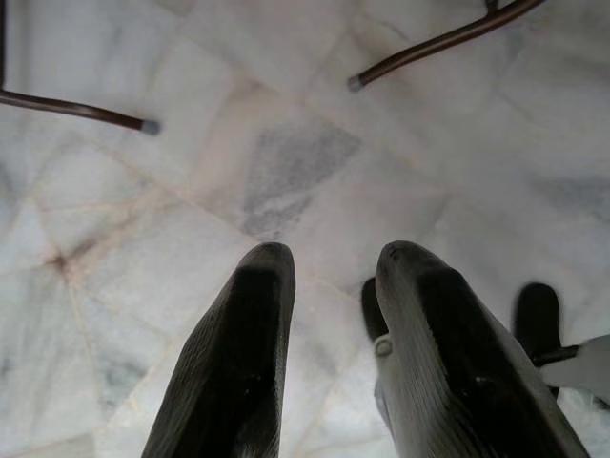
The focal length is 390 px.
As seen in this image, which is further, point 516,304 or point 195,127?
point 195,127

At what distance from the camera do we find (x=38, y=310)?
0.722 m

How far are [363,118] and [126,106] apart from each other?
470 millimetres

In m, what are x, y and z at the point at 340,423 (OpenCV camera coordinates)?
(0.055, 0.332, 0.658)

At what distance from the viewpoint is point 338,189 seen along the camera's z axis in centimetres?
69.1

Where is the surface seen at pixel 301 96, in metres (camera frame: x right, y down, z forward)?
(-0.013, -0.243, 0.714)

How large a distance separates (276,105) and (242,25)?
0.196 metres

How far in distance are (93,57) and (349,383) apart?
832mm

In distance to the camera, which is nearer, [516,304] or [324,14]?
[516,304]

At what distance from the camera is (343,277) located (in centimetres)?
67.8

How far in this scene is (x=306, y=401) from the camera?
2.183 feet

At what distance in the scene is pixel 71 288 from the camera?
720 mm

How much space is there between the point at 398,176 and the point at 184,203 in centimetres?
39.3

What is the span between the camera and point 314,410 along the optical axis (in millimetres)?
663

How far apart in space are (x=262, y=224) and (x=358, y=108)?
0.274 meters

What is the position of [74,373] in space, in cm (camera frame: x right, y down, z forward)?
(-43.0, 26.6, 70.6)

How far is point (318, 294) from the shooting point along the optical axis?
67.9 centimetres

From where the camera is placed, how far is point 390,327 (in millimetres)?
87

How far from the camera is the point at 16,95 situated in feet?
2.191

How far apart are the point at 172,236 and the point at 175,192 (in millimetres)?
82

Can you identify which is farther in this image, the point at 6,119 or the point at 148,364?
the point at 6,119
